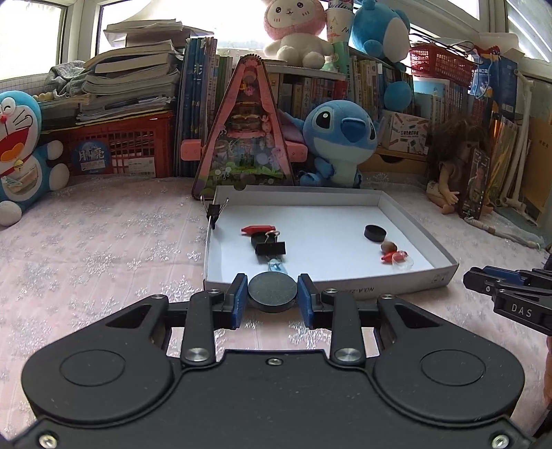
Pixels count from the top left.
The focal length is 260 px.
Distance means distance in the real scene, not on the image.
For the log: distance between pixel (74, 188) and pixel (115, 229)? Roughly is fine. approx. 21 cm
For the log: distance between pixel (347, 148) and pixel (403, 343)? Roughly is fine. approx. 42 cm
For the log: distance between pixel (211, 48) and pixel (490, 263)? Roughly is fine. approx. 65 cm
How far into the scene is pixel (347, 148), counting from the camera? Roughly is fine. approx. 44 cm
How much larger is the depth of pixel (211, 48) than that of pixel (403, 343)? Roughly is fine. approx. 35 cm
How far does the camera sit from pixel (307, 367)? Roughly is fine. approx. 6 cm
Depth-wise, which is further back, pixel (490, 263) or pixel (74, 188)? pixel (74, 188)
